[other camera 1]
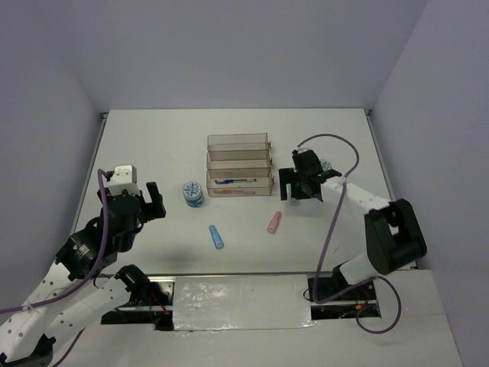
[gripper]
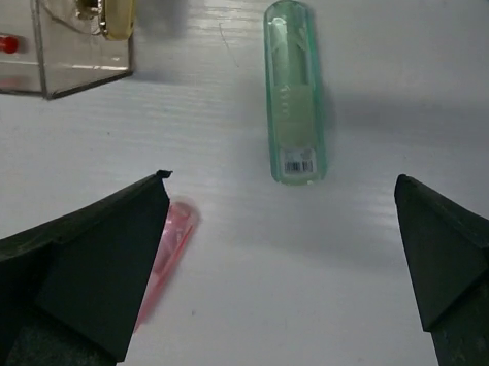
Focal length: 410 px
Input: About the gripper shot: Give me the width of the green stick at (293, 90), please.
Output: The green stick at (293, 90) has a width of 0.026 m.
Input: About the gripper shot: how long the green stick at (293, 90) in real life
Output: Judging from the image, the green stick at (293, 90) is about 0.086 m long.
